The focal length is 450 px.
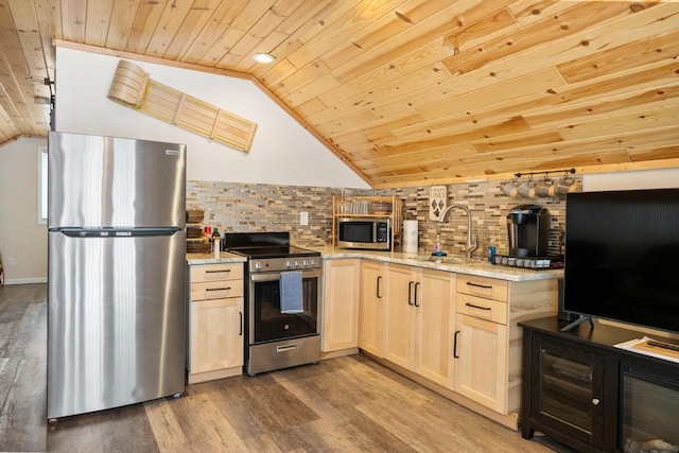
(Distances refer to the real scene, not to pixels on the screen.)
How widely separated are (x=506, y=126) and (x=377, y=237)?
151cm

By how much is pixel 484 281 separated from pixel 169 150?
2.15 meters

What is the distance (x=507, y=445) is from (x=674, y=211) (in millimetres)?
1459

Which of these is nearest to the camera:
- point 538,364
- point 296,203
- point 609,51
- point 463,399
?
point 609,51

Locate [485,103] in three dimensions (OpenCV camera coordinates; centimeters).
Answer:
(92, -78, 280)

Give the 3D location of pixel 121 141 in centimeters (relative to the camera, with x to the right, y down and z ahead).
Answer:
(-133, -52, 271)

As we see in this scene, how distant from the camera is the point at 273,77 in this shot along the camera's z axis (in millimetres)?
3842

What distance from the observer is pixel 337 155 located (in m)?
4.48

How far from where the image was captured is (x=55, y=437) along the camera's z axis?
2.44m

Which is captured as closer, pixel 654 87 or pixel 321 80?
pixel 654 87

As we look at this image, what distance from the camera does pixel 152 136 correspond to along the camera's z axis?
11.8 ft

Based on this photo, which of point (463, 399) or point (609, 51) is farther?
point (463, 399)

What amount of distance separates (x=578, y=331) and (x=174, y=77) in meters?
3.43

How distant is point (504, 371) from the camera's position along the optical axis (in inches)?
102

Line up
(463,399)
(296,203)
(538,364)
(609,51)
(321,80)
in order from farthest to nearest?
(296,203), (321,80), (463,399), (538,364), (609,51)

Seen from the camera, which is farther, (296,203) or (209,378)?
(296,203)

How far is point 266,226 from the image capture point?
411 cm

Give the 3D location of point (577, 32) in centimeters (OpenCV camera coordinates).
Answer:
(111, -90, 207)

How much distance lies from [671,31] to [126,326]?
3204 millimetres

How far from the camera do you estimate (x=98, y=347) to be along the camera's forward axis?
271 cm

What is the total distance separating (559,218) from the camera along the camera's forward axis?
3.02 meters

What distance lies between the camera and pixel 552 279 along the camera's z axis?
2.77 m

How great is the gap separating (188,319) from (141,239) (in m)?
0.74
